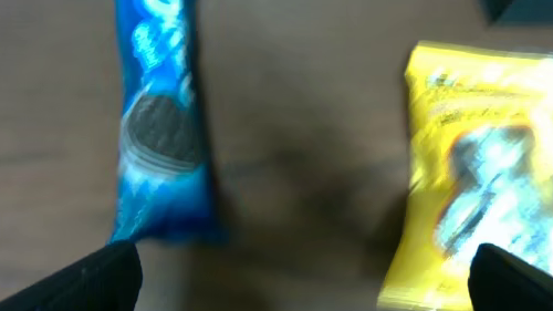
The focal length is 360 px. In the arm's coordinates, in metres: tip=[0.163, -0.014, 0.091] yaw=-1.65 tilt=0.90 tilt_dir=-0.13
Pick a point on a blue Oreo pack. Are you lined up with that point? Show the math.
Blue Oreo pack: pixel (165, 187)
Spot straight below the gripper: (286, 281)
Error right in the image ≈ -0.057 m
Error up in the image ≈ 0.037 m
Image right, in the arm's axes = (cos(yaw), sin(yaw)) = (cos(-1.65), sin(-1.65)) = (-0.079, -0.997)
Image up, in the arm's axes = (-sin(yaw), cos(yaw)) = (0.997, -0.079)
Move = error right * image right + error up * image up = -0.057 * (-0.079, -0.997) + 0.037 * (0.997, -0.079) = (0.041, 0.054) m
New position = tip + move = (0.163, -0.014) + (0.041, 0.054) = (0.204, 0.040) m
Distance to move = sqrt(0.041^2 + 0.054^2) = 0.068 m
Lined up (within 0.02 m)? 0.068 >= 0.02, so no
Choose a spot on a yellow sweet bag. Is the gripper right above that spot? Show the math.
Yellow sweet bag: pixel (510, 109)
Spot straight below the gripper: (286, 281)
Error right in the image ≈ 0.111 m
Error up in the image ≈ 0.081 m
Image right, in the arm's axes = (cos(yaw), sin(yaw)) = (cos(-1.65), sin(-1.65)) = (-0.079, -0.997)
Image up, in the arm's axes = (-sin(yaw), cos(yaw)) = (0.997, -0.079)
Move = error right * image right + error up * image up = 0.111 * (-0.079, -0.997) + 0.081 * (0.997, -0.079) = (0.072, -0.117) m
New position = tip + move = (0.163, -0.014) + (0.072, -0.117) = (0.235, -0.131) m
Distance to move = sqrt(0.072^2 + (-0.117)^2) = 0.137 m
Lined up (within 0.02 m)? 0.137 >= 0.02, so no
